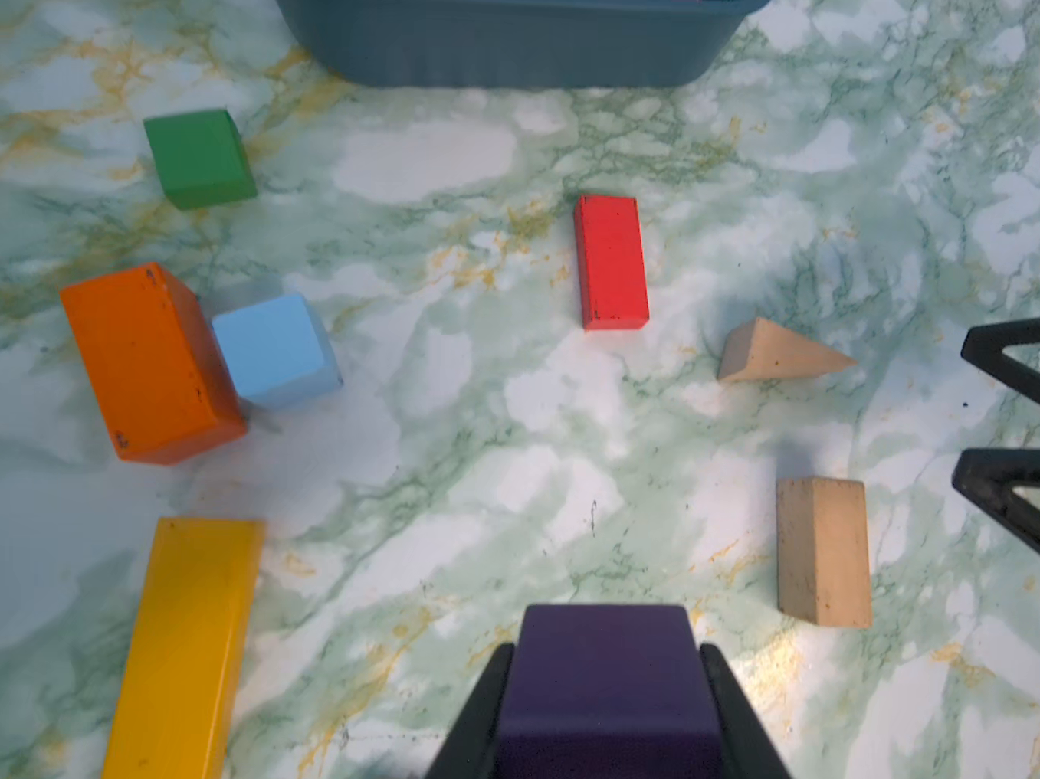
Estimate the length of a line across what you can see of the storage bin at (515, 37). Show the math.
Physical size ≈ 20.4 cm
Edges: (284, 19), (744, 19)
Size in pixels = 744 − 284 = 460 px
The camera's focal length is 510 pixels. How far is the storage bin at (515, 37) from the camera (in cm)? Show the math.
Distance = focal length × physical size / size in pixels = 510 × 20.4 / 460 = 22.6 cm
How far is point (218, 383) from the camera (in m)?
0.19
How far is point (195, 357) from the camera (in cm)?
17.9
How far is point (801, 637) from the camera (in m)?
0.25
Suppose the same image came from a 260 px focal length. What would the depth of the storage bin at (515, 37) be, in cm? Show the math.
Distance = focal length × physical size / size in pixels = 260 × 20.4 / 460 = 11.5 cm
